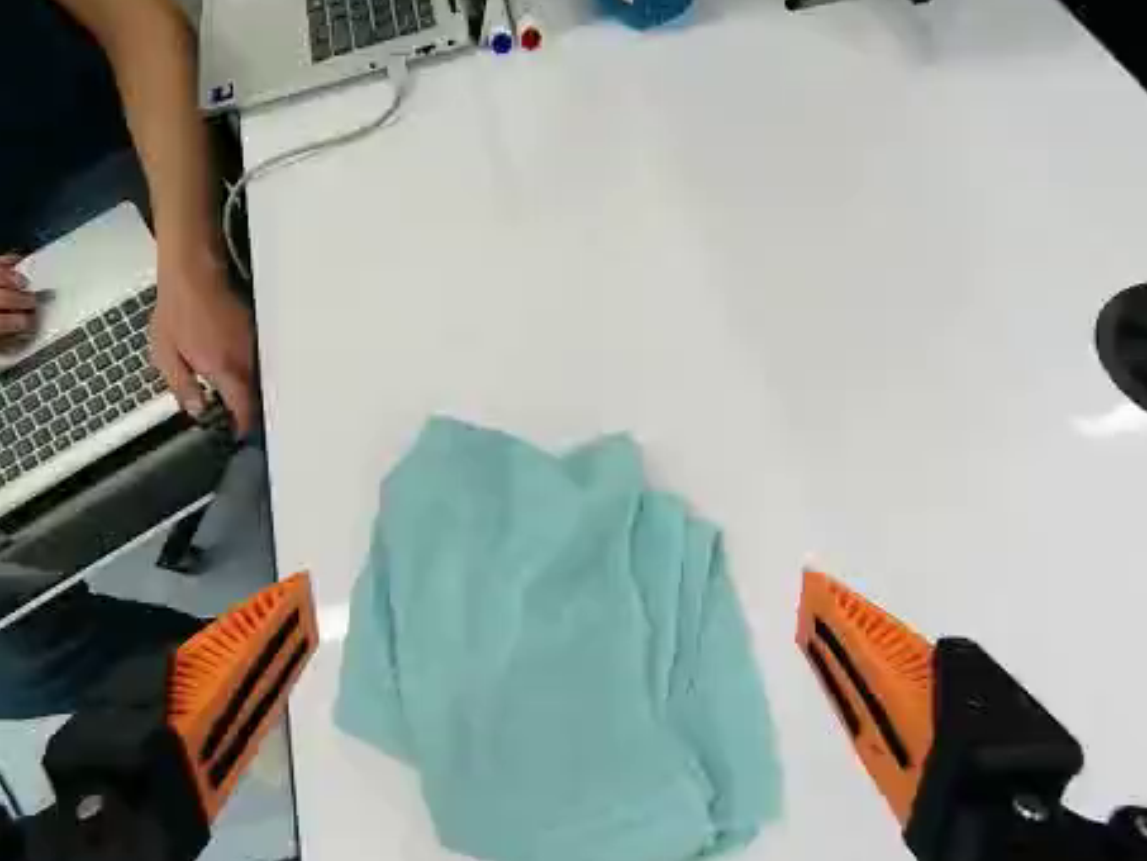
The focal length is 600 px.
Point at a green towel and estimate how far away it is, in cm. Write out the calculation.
Location: (553, 657)
Edge pixels: (420, 781), (708, 525)
Apparent size = √((708 − 420)² + (781 − 525)²) = 385 px
True size ≈ 16.9 cm
Distance from the camera = focal length × true size / apparent size = 600 × 16.9 / 385 = 26.3 cm
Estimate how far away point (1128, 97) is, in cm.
37.1
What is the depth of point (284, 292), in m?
0.400
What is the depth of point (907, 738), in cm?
12.0
